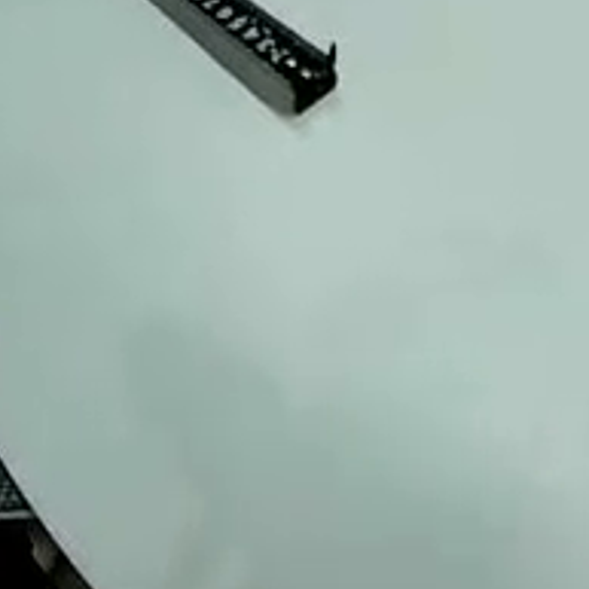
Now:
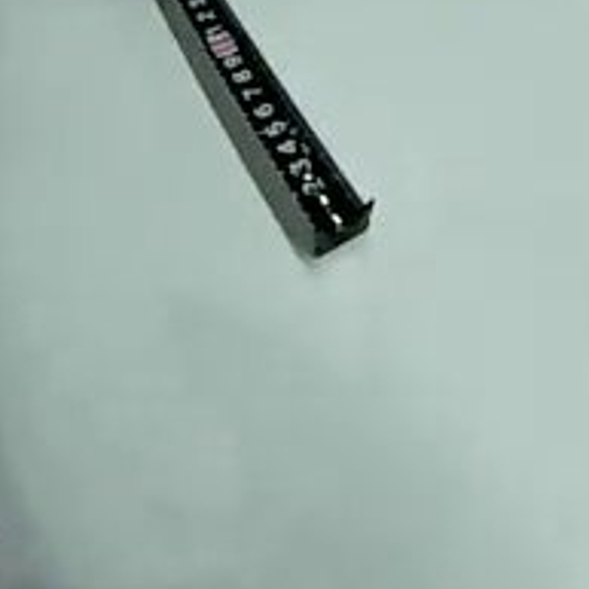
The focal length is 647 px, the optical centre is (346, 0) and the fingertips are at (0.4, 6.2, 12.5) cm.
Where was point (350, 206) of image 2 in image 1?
[316, 62]
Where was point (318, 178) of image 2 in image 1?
[283, 48]
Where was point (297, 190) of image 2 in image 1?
[268, 61]
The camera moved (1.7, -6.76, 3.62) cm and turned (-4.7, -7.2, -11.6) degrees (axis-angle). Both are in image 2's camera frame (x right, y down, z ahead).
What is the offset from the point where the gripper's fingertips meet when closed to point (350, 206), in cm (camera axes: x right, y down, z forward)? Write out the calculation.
Same point in image 1: (316, 62)
Lens distortion: small
With the camera's turn undone = (316, 62) rotated by (4.7, 7.2, 11.6) degrees = (390, 10)
Disparity in y = 10 - 206 = -196 px
Pixels from centre = 10 - 0 = 10 px
Depth = (focal length × move down - pixels from centre × move ahead) / disparity = (647 × (-6.76) - 10 × 3.62) / (-196) = (-4373.72 - 36.2) / (-196) = -4409.92 / (-196) = 22.5 cm
Right of the camera ≈ 0.1 cm
Down from the camera ≈ 7.5 cm
From the fingertips = (right, down, depth) - fingertips = (0.1, 7.5, 22.5) - (0.4, 6.2, 12.5) = (-0.3, 1.3, 10.0) cm
Between the fingers? no
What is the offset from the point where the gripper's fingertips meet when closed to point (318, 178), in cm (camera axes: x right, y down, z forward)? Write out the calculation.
Same point in image 1: (283, 48)
Lens distortion: small
With the camera's turn undone = (283, 48) rotated by (4.7, 7.2, 11.6) degrees = (361, -10)
Disparity in y = -10 - 178 = -188 px
Pixels from centre = -10 - 0 = -10 px
Depth = (focal length × move down - pixels from centre × move ahead) / disparity = (647 × (-6.76) - (-10) × 3.62) / (-188) = (-4373.72 - (-36.2)) / (-188) = -4337.52 / (-188) = 23.1 cm
Right of the camera ≈ -1.0 cm
Down from the camera ≈ 6.5 cm
From the fingertips = (right, down, depth) - fingertips = (-1.0, 6.5, 23.1) - (0.4, 6.2, 12.5) = (-1.4, 0.3, 10.6) cm
Between the fingers? no
